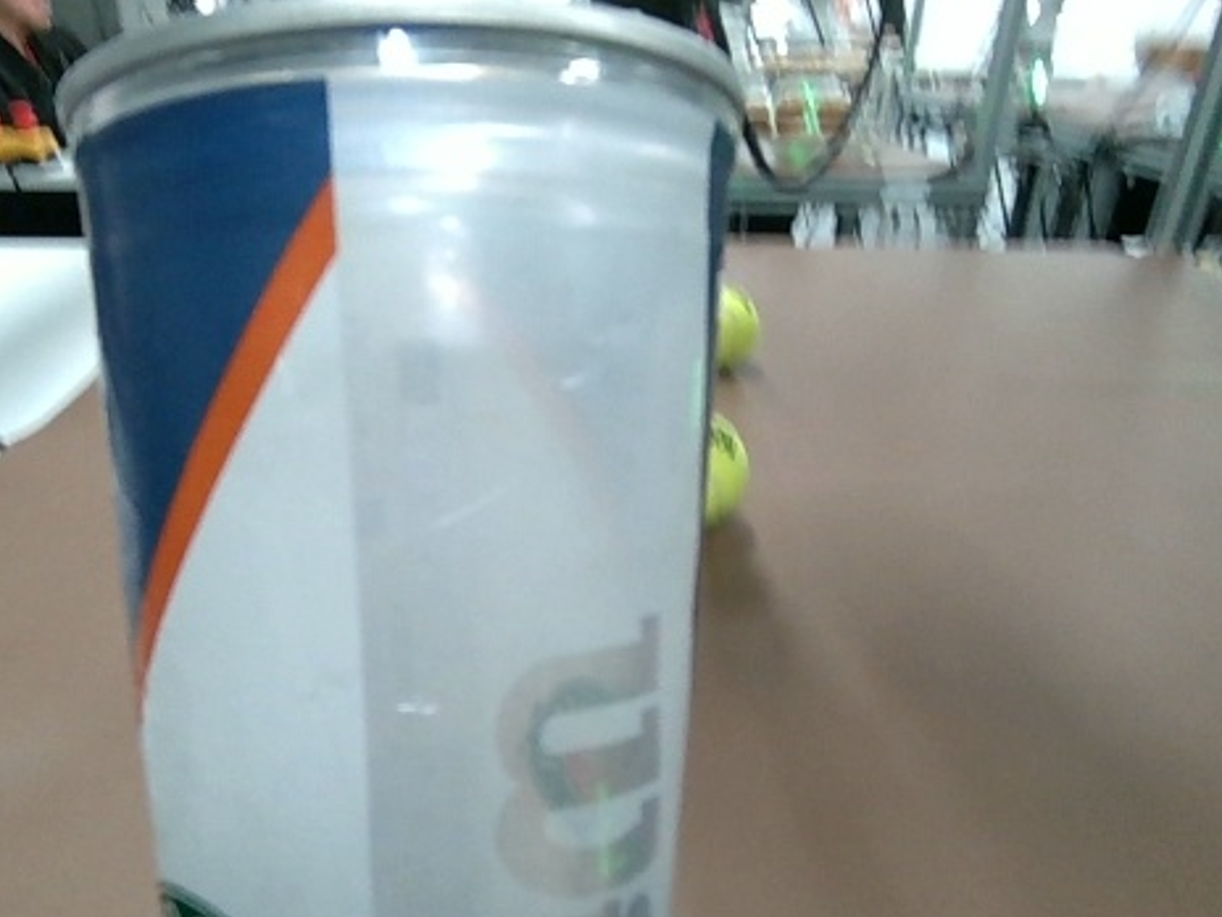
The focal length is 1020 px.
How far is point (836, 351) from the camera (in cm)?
92.7
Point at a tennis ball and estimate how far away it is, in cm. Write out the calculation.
Position in the image: (741, 320)
Edges: (738, 288), (738, 364)
Size in pixels = 364 - 288 = 76 px
Actual size ≈ 6.8 cm
Distance from the camera = focal length * actual size / size in pixels = 1020 * 6.8 / 76 = 91.3 cm
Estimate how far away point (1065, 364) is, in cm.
89.8
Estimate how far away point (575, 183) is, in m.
0.08
